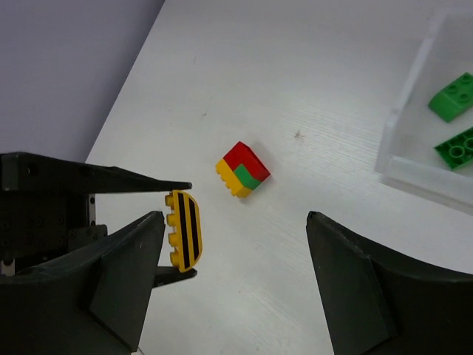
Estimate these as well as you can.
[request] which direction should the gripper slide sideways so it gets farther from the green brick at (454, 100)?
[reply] left
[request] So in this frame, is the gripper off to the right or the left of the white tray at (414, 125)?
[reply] left
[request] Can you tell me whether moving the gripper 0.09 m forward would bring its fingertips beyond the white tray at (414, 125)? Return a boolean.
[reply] false
